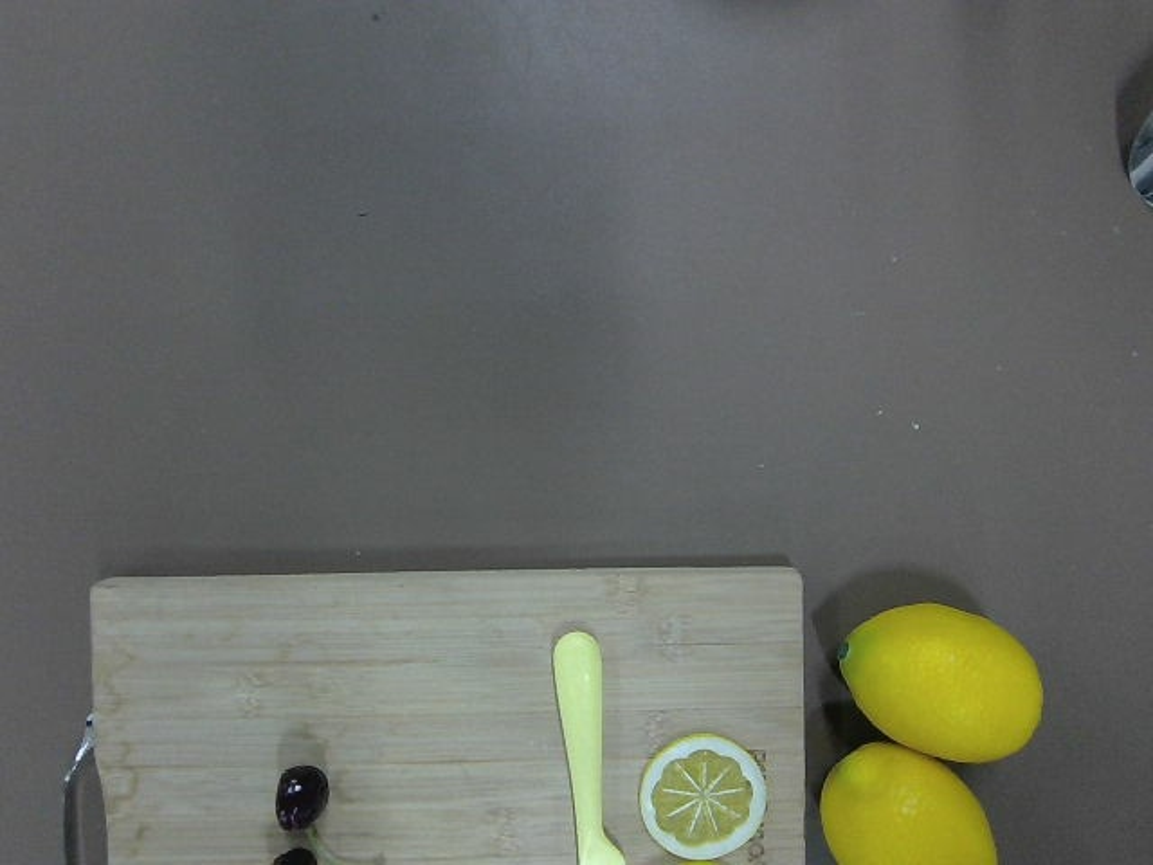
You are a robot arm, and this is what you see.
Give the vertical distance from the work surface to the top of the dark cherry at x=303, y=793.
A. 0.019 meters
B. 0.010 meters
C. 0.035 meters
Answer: C.
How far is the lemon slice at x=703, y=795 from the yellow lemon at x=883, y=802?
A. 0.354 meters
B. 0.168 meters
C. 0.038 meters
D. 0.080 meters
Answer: D.
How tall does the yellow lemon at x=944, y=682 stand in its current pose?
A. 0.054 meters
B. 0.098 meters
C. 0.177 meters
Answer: A.
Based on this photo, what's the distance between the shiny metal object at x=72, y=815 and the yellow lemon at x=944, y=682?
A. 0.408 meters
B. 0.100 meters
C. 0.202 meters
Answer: A.
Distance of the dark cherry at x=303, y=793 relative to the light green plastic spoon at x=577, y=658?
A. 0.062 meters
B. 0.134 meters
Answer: B.
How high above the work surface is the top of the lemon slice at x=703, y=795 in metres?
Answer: 0.016 meters
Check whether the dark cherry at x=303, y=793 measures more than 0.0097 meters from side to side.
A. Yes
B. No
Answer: A.
